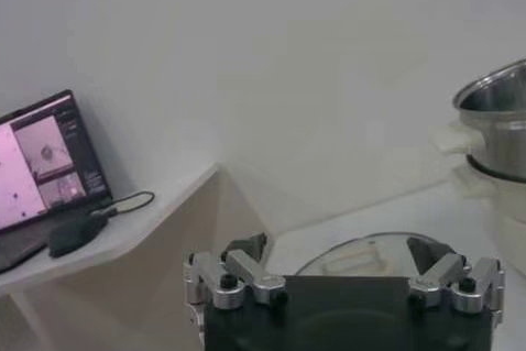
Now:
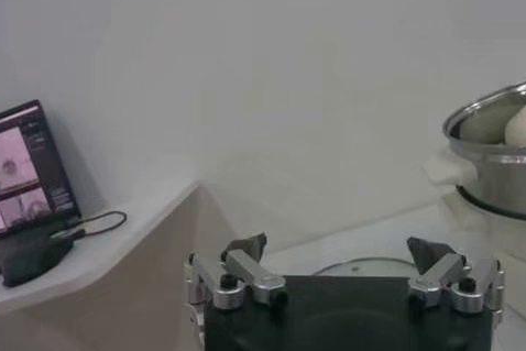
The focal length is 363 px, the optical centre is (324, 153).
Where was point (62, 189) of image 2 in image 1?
[95, 173]
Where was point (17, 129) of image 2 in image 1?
[52, 117]
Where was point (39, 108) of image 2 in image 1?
[71, 97]
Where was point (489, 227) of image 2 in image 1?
[498, 194]
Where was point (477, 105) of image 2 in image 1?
[488, 79]
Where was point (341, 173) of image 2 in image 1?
[357, 152]
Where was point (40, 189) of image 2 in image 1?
[75, 173]
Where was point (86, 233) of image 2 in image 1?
[118, 211]
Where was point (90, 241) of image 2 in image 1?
[122, 218]
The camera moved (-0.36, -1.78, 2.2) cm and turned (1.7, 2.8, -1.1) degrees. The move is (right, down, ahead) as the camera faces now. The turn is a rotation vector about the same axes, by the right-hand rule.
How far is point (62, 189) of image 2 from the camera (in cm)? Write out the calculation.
Match in image 1: (95, 173)
Lens distortion: small
Corrected for the turn = (95, 173) rotated by (-1.7, -2.8, 1.1) degrees = (68, 180)
Disparity in y = 180 - 189 = -9 px, too small to triangulate
Depth ~ 73.1 cm
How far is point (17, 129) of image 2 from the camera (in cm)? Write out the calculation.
Match in image 1: (52, 117)
Lens distortion: small
Corrected for the turn = (52, 117) rotated by (-1.7, -2.8, 1.1) degrees = (25, 121)
Disparity in x = 25 - 17 = 8 px, too small to triangulate
Depth ~ 72.6 cm
